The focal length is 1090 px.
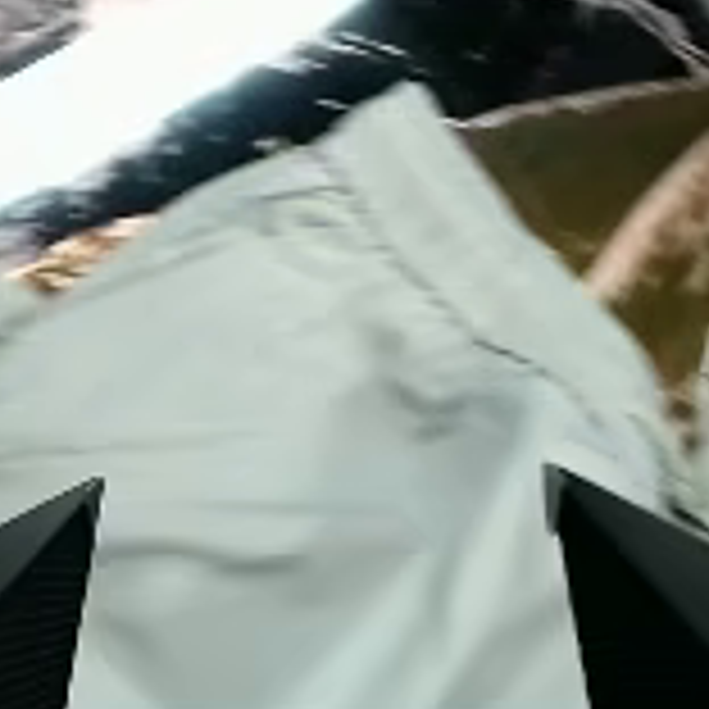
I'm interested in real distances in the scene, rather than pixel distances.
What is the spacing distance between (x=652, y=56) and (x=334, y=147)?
4.93 inches

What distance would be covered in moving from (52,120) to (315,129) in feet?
0.29

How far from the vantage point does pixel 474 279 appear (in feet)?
1.25

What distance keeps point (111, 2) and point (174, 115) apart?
44 mm

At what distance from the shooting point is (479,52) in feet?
1.27

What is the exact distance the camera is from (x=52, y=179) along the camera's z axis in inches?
13.86

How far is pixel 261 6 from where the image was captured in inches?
14.68

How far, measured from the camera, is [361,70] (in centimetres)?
37.8

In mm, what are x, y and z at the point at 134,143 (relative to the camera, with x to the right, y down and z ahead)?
(-73, -70, 359)

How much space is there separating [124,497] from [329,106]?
0.15m

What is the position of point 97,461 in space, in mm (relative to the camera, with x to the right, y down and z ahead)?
(-82, 34, 346)

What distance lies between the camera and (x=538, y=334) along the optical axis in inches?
15.07

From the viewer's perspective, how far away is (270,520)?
35.7 centimetres

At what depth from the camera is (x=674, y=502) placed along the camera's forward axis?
0.39 m

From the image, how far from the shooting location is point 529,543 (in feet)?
1.23

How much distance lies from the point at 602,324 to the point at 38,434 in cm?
19.6

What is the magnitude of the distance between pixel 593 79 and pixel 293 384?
15.5 cm

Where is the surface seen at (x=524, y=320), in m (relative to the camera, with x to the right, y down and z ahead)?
(0.059, -0.012, 0.382)
